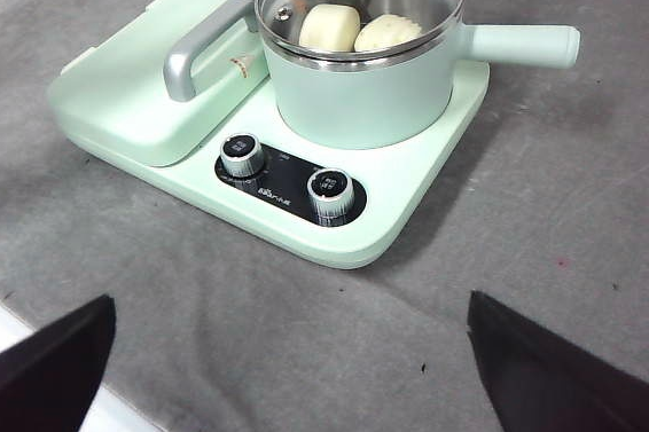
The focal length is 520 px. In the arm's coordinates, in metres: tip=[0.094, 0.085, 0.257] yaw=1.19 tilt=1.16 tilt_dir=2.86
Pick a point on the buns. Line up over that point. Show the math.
Buns: at (330, 29)
Where the gripper would land: below the picture
Offset right in the picture ≈ 0.009 m
Offset up in the picture ≈ 0.316 m
Picture right, in the arm's axes = (cos(yaw), sin(yaw)) = (cos(1.19), sin(1.19)) = (0.372, 0.928)
Picture up, in the arm's axes = (-sin(yaw), cos(yaw)) = (-0.928, 0.372)
Move = offset right × picture right + offset up × picture up = 0.009 × (0.372, 0.928) + 0.316 × (-0.928, 0.372) = (-0.290, 0.126) m
Goal = tip + move = (0.094, 0.085) + (-0.290, 0.126) = (-0.196, 0.211) m
Length of the move = √((-0.290)² + 0.126²) = 0.316 m
Already lined up (within 0.02 m)? 0.316 ≥ 0.02, so no
